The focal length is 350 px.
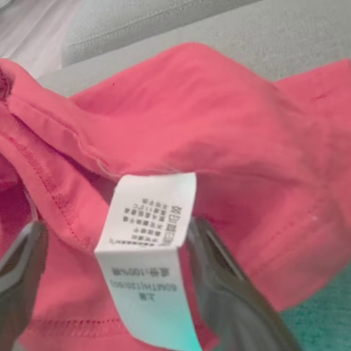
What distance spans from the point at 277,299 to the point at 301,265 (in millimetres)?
12

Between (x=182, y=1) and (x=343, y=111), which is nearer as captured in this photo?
(x=343, y=111)

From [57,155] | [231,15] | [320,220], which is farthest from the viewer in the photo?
[231,15]

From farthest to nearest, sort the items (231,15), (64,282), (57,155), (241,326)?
(231,15), (57,155), (64,282), (241,326)

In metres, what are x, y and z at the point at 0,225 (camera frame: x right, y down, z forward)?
(-0.077, 0.022, 0.141)

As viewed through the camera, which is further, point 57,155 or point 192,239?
point 57,155

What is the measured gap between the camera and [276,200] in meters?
0.107

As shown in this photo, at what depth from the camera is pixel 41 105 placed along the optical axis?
0.155 metres

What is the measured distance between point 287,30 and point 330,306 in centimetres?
18.3

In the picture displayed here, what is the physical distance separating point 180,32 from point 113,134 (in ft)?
0.604

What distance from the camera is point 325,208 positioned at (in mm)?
99

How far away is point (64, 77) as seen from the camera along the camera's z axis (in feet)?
1.093

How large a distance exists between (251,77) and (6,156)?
0.106 m

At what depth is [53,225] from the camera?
5.00 inches

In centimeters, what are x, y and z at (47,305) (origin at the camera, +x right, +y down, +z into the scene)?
(-4.7, 4.9, 11.9)

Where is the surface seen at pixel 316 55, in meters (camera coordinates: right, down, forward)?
(0.074, -0.063, 0.204)

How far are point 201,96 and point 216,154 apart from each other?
0.038 meters

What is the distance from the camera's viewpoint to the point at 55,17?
2066 mm

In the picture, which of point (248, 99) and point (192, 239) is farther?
point (248, 99)

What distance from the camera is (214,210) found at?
0.118 m

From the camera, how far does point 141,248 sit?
0.097 meters

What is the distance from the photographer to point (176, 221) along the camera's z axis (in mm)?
105

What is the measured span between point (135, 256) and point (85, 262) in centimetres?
4.1
